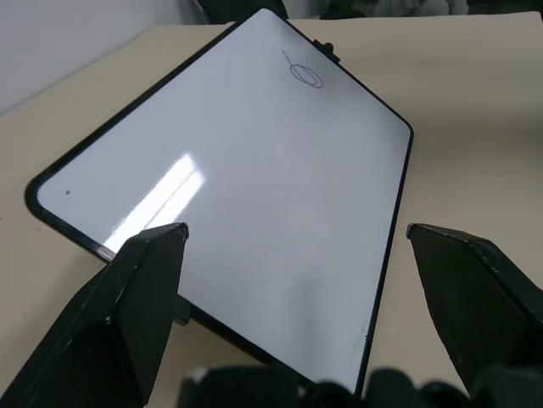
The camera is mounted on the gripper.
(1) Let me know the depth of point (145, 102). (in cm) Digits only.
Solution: 18.2
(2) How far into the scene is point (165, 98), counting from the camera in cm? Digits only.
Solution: 19.0
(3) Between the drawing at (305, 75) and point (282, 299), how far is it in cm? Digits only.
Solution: 19.0
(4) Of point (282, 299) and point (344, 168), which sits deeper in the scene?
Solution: point (344, 168)
